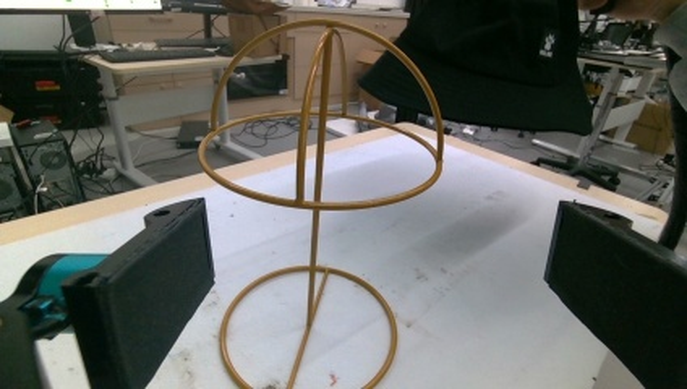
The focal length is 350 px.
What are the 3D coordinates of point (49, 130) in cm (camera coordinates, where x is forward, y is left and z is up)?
(149.7, 126.4, 27.6)

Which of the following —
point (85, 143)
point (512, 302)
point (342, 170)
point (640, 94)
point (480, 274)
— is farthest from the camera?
point (640, 94)

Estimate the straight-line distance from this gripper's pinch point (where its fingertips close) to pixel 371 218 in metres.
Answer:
0.391

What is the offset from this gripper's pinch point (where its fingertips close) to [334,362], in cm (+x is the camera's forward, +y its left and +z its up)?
(18.4, 1.7, -13.5)

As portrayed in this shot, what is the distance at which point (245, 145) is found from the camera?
2.409 m

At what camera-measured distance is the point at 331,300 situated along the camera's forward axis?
14.12 inches

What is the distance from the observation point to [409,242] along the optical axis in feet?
1.498

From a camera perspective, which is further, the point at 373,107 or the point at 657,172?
the point at 373,107

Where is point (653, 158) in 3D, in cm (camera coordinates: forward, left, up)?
(277.7, -246.8, 29.2)

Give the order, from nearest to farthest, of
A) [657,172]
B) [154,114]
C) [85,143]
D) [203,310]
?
[203,310] → [154,114] → [85,143] → [657,172]

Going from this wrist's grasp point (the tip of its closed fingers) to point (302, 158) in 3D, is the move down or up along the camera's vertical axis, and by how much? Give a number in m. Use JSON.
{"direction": "up", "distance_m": 0.025}

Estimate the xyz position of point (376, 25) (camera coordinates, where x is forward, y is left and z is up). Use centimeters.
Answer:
(331.5, -31.1, 160.3)

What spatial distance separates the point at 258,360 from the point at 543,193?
1.796 feet

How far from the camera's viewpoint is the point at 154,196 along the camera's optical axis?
53.2cm

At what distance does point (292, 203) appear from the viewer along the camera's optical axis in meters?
0.171

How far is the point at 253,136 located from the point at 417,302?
2.362m

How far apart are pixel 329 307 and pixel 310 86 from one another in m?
0.245

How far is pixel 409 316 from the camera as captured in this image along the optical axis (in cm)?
34.7

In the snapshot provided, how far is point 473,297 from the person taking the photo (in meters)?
0.377

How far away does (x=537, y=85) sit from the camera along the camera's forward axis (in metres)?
0.379

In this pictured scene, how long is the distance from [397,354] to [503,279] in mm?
172

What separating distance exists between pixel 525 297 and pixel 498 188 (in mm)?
274

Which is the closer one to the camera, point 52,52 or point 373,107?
point 52,52

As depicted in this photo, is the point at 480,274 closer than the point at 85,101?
Yes

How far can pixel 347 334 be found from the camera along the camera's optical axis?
323mm

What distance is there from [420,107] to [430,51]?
0.072m

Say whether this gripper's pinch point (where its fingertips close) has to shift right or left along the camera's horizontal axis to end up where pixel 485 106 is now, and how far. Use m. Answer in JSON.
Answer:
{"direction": "right", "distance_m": 0.136}
